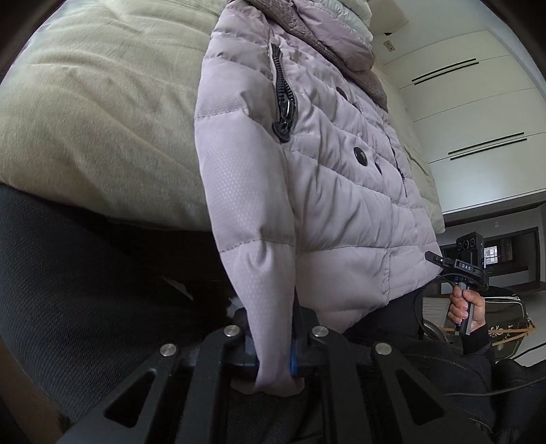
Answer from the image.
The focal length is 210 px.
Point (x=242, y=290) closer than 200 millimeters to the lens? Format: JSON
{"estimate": true}

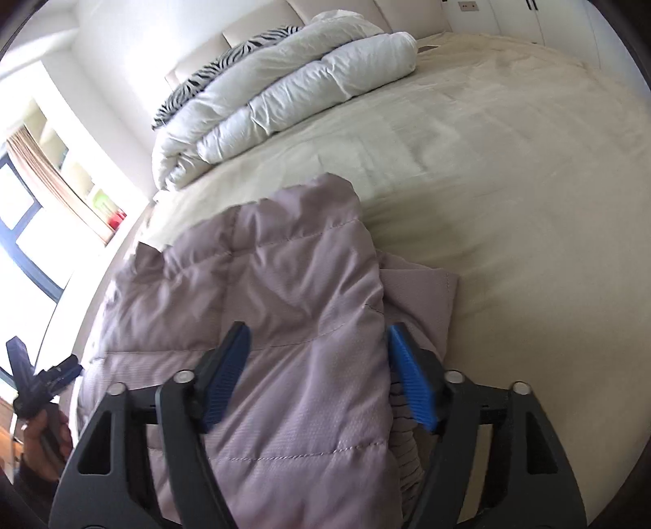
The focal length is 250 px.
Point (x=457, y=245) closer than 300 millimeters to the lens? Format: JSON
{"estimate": true}

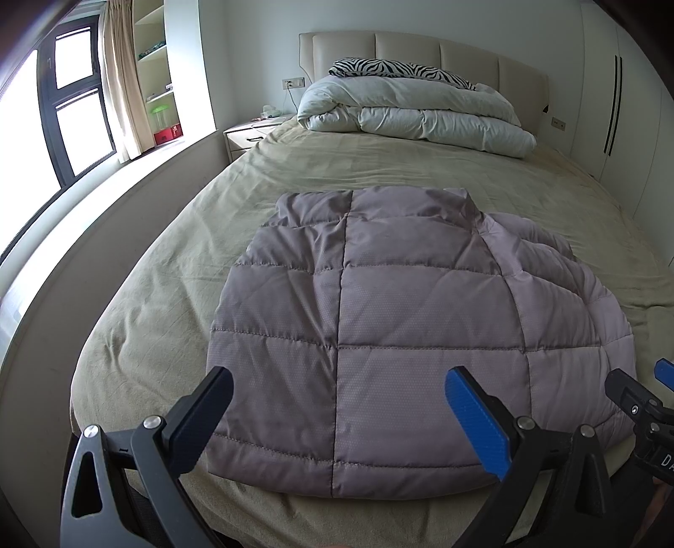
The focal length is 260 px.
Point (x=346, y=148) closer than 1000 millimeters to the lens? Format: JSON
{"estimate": true}

